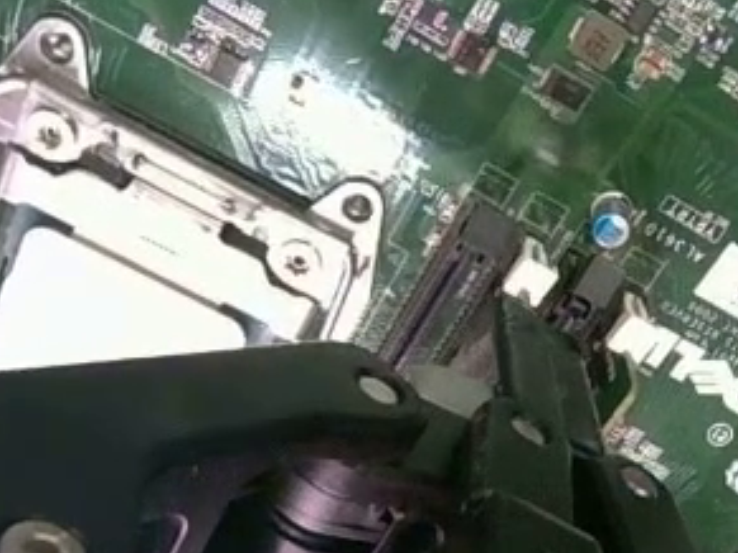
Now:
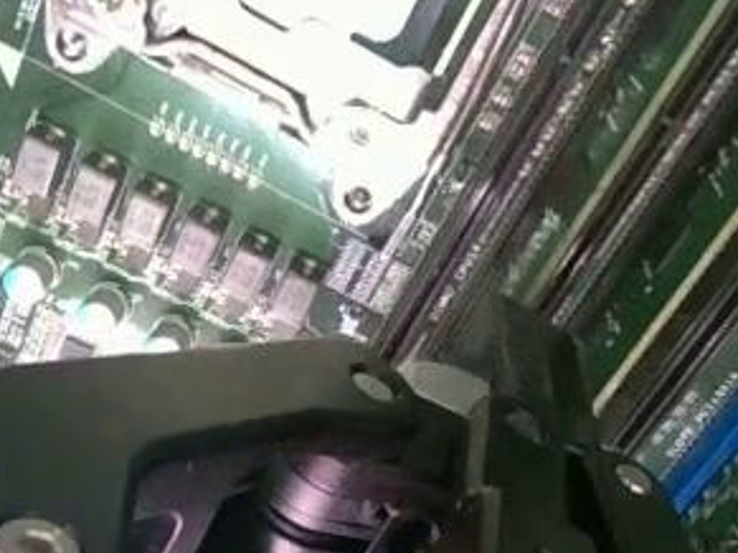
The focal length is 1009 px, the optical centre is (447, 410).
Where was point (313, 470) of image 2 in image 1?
moved
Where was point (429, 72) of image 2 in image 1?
hidden
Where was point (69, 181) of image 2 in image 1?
out of view
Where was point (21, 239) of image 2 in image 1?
out of view
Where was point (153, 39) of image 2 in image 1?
out of view
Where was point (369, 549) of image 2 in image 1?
on the gripper
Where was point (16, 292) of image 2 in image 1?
out of view
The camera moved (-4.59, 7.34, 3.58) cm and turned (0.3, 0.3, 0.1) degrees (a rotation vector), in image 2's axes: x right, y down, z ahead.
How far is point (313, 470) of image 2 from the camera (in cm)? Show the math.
In image 1: it moved, so can't triangulate
Depth: about 11.1 cm
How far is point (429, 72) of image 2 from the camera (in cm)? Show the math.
In image 1: hidden, so can't triangulate
Depth: about 16.9 cm
